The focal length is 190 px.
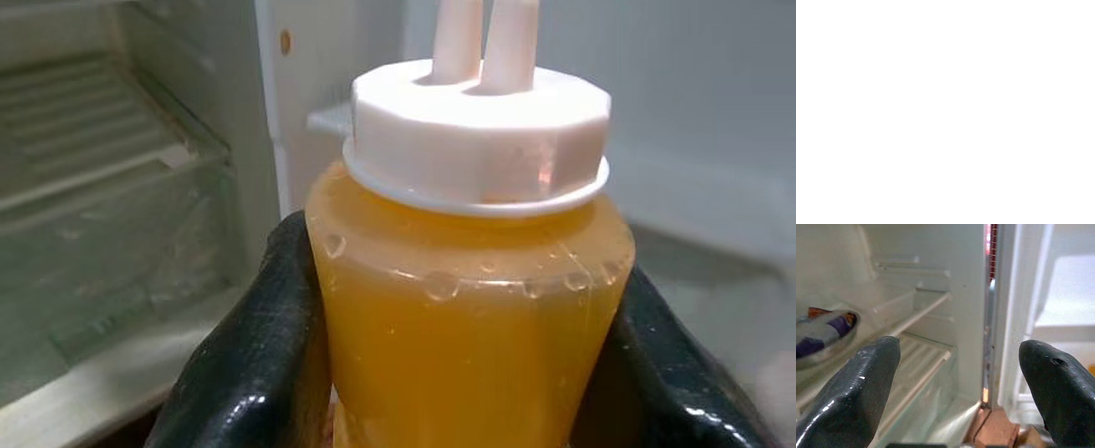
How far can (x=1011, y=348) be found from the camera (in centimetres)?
47.1

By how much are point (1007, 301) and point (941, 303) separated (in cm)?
17.7

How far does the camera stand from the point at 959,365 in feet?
2.07

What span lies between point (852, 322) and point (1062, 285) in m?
0.42

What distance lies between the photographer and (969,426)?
60.0 centimetres

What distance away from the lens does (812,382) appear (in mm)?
246

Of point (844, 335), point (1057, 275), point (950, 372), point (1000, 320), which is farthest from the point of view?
point (950, 372)

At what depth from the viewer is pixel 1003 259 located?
0.39m

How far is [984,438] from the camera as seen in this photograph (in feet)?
2.04

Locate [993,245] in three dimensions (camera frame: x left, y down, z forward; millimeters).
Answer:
(-97, -186, 381)

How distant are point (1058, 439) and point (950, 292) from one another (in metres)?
0.44

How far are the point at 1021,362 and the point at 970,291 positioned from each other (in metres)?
0.38

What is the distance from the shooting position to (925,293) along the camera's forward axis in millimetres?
528

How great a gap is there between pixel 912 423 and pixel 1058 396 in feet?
1.48

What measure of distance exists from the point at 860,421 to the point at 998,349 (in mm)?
495

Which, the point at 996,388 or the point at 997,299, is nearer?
the point at 997,299

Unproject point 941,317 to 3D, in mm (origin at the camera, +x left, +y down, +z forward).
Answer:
(13, -54, 552)

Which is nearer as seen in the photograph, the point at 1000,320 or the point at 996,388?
the point at 1000,320

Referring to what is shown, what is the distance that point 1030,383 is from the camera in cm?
9.2

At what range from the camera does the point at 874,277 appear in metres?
0.57

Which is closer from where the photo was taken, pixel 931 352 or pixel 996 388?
pixel 931 352

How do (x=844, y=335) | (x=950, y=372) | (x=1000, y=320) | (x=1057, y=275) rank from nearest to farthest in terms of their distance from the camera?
(x=844, y=335)
(x=1057, y=275)
(x=1000, y=320)
(x=950, y=372)

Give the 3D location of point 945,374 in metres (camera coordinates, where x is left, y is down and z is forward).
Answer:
(0.003, 0.114, 0.558)
